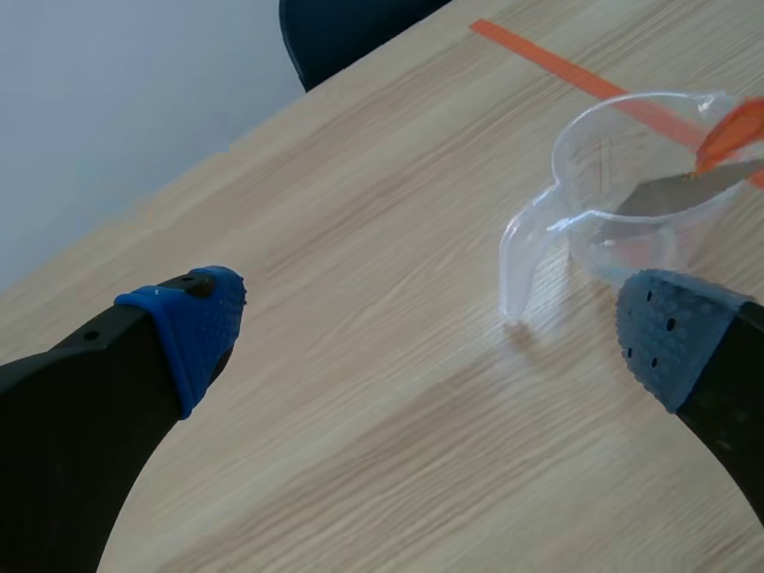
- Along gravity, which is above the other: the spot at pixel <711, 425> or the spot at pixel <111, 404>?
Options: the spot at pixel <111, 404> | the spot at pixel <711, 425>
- the spot at pixel <111, 404>
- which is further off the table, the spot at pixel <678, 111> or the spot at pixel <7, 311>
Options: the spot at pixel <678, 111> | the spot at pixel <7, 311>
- the spot at pixel <678, 111>
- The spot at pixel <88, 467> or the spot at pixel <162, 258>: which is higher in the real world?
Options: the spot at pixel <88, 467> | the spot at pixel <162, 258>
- the spot at pixel <88, 467>
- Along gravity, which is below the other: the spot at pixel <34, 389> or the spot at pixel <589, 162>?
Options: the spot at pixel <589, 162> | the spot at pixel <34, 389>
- the spot at pixel <589, 162>
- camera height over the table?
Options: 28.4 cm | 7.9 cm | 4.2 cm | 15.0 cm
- 28.4 cm
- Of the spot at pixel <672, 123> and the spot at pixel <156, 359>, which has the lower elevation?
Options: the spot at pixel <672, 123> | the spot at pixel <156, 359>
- the spot at pixel <672, 123>
